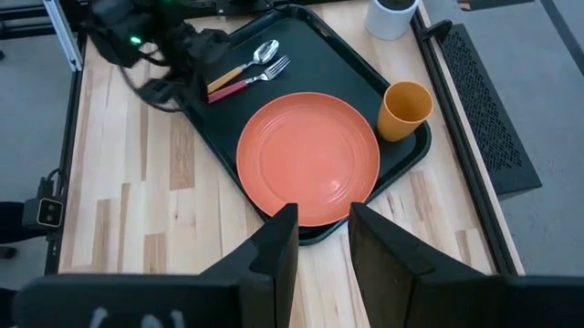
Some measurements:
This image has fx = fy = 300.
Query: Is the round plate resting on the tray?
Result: Yes, it is.
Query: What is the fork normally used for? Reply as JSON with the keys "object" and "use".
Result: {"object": "fork", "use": "picking up and eating food"}
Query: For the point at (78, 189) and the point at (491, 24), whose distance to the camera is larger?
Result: The point at (491, 24)
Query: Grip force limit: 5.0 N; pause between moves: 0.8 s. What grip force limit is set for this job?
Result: 5.0 N
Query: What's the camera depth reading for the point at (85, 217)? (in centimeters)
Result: 53.0 cm
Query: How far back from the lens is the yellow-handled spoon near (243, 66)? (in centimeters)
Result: 63.1 cm
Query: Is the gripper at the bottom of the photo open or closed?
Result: It's open.
